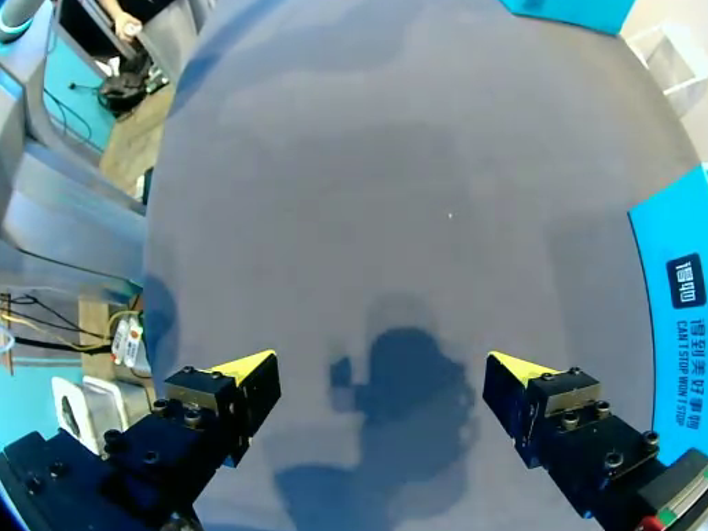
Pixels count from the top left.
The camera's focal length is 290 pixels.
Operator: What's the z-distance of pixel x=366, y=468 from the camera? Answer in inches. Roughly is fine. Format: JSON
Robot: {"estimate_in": 10}
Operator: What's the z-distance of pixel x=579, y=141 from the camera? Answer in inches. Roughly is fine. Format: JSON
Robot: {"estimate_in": 10}
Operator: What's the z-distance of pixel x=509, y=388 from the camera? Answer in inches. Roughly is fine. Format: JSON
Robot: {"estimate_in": 3}
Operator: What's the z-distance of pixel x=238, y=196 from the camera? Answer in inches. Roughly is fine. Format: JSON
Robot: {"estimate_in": 13}
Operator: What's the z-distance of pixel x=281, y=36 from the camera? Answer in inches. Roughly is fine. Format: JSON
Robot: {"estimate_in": 15}
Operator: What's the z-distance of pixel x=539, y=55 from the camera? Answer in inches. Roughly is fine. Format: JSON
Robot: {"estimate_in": 11}
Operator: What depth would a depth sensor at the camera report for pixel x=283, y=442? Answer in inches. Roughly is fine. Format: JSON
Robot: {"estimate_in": 10}
